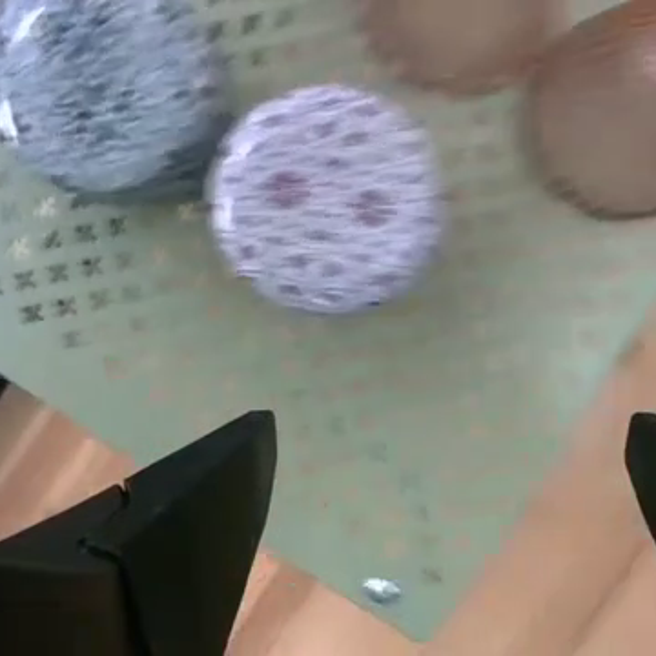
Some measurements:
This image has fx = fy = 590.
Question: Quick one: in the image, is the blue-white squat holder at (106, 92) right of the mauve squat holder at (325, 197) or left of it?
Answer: left

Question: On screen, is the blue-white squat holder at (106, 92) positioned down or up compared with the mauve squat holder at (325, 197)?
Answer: up

